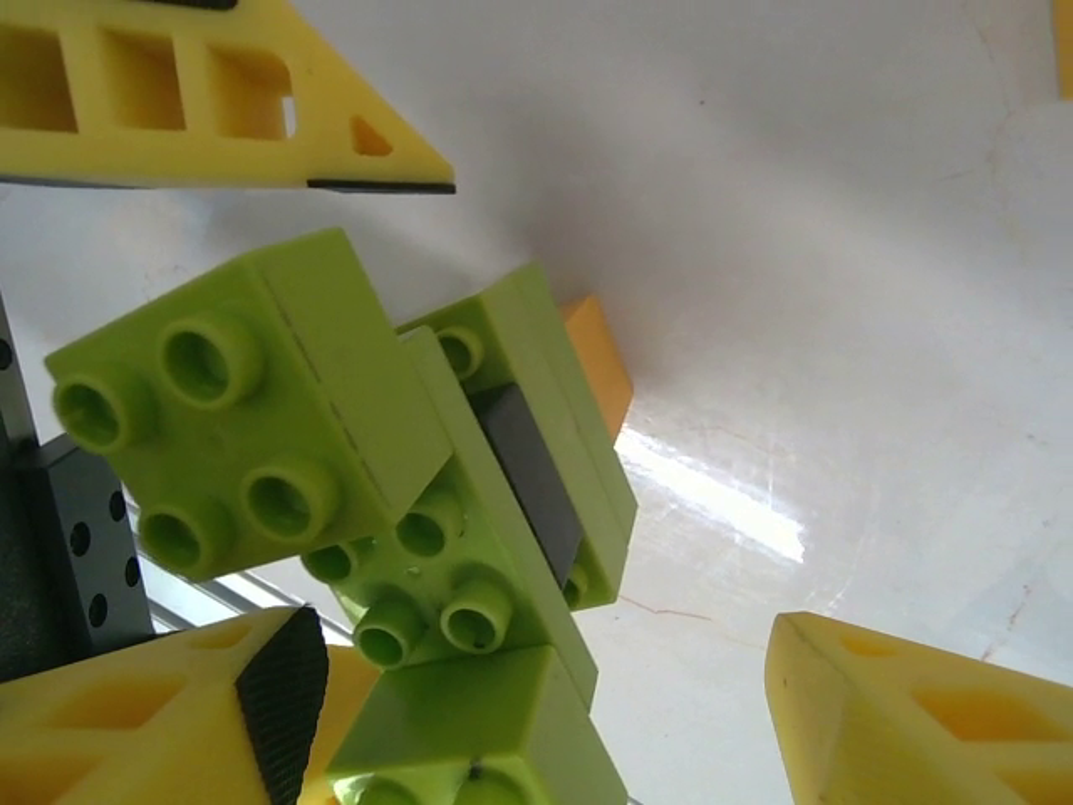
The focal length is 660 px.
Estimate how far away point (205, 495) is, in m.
0.070
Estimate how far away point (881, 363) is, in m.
0.170
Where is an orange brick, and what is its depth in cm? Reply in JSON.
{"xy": [597, 361], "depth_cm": 17.1}
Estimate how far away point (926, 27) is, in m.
0.144
